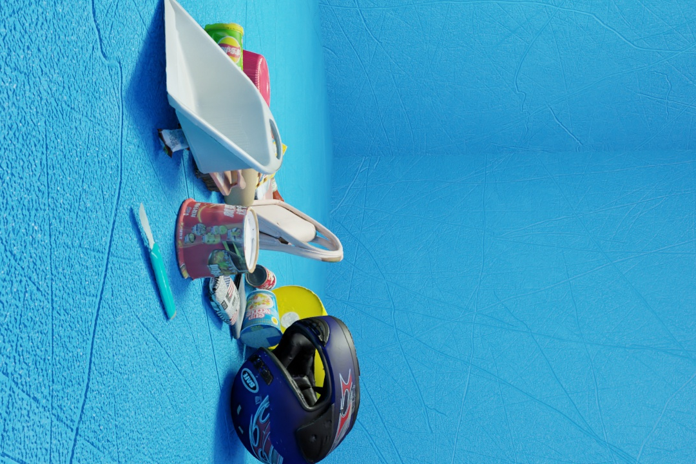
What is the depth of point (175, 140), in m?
0.859
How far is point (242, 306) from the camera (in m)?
1.266
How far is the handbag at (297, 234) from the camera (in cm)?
125.0
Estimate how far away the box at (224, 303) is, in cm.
112.4
